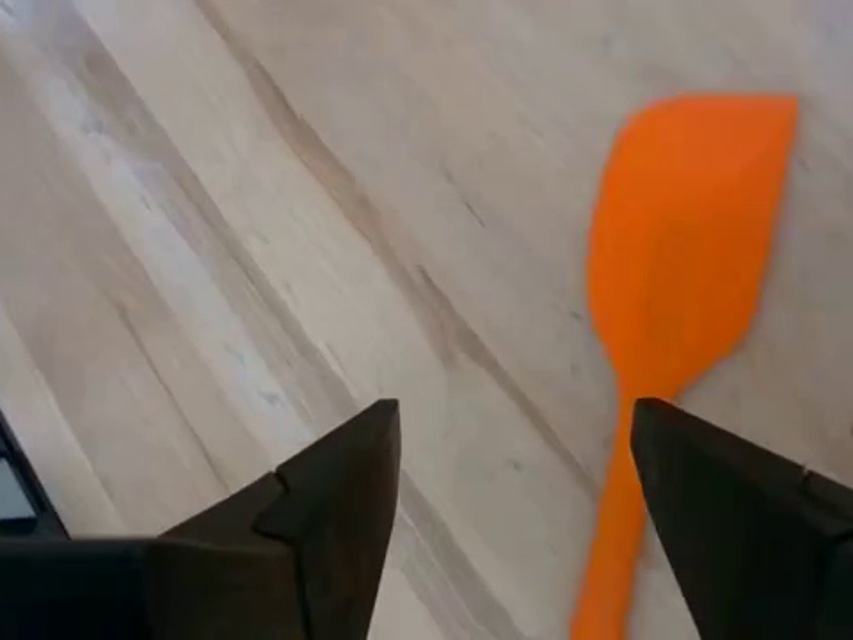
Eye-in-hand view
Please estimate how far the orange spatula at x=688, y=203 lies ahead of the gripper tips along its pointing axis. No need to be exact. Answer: 0.04 meters
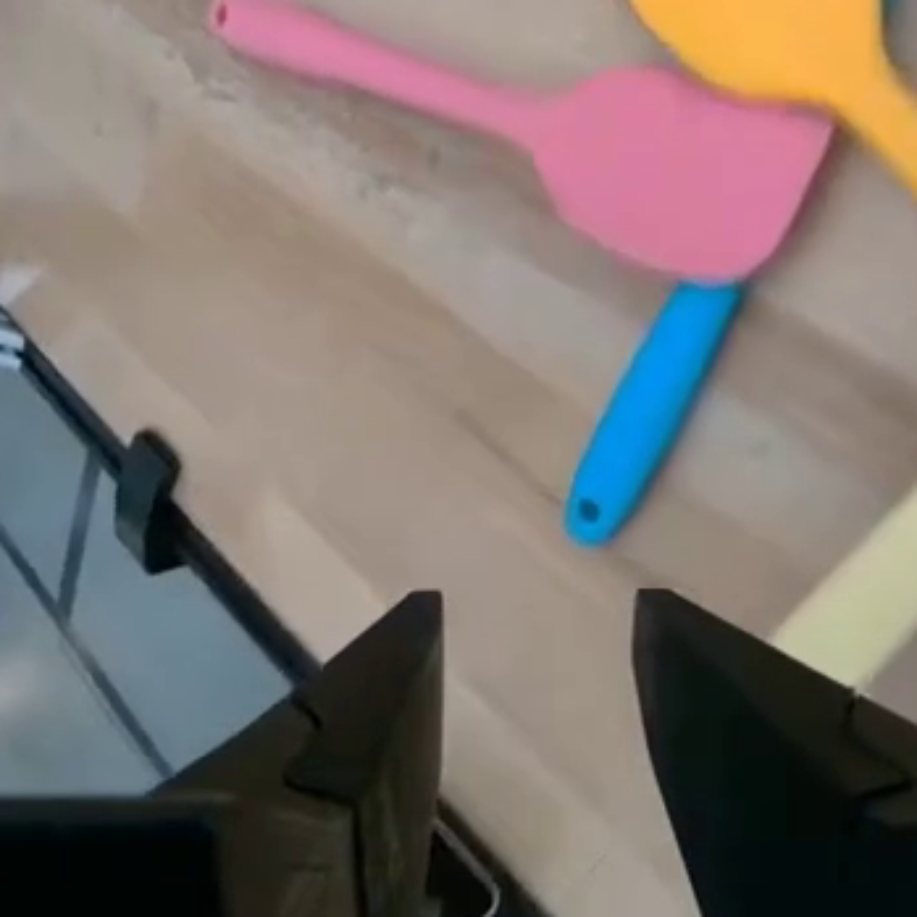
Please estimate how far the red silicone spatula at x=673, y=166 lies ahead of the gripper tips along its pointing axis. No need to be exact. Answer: 0.10 meters
